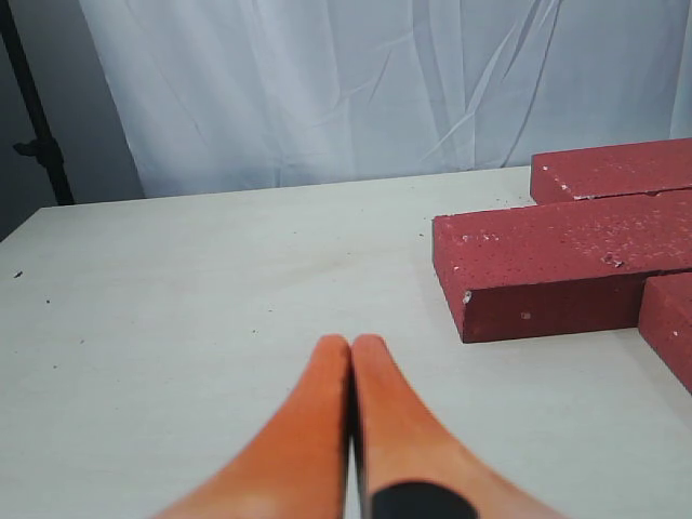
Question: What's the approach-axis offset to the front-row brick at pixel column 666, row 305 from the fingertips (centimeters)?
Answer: 22.3

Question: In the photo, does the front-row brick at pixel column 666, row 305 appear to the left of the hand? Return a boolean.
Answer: False

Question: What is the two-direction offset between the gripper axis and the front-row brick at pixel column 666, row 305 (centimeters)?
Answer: right by 21.5 / down by 10.0

